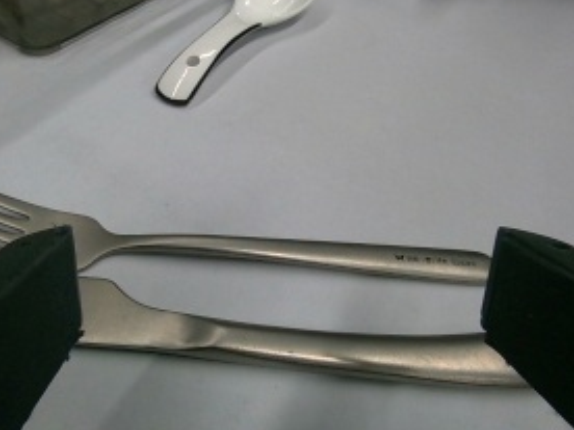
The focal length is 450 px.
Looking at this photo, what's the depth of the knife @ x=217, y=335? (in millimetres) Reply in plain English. The camera is 125 millimetres from the knife @ x=217, y=335.
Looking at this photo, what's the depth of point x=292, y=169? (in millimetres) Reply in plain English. The camera is 180 millimetres from point x=292, y=169.
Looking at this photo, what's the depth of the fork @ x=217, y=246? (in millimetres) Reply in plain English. The camera is 146 millimetres from the fork @ x=217, y=246.
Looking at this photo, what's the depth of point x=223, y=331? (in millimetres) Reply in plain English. The camera is 126 millimetres from point x=223, y=331.
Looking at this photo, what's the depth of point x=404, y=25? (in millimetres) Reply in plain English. The camera is 274 millimetres from point x=404, y=25.
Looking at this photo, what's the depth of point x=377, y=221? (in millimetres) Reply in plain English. The camera is 171 millimetres from point x=377, y=221.
